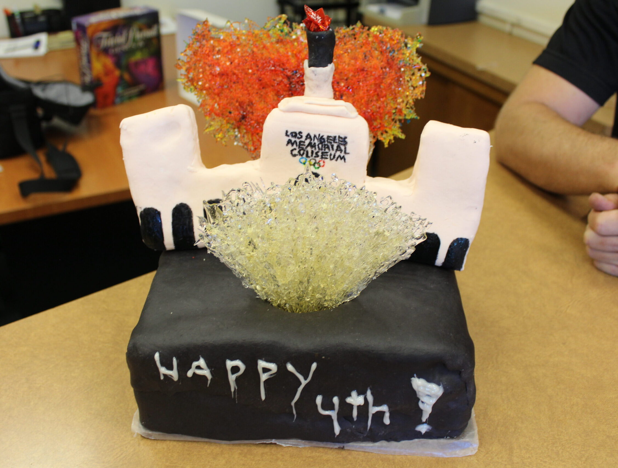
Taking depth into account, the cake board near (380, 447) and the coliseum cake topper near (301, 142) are 31.4 centimetres apart.
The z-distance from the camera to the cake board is 80.6 centimetres.
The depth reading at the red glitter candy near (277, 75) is 88.5 centimetres.
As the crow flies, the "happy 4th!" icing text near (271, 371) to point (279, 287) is 8.0 centimetres.
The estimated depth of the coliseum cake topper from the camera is 82.8 centimetres.
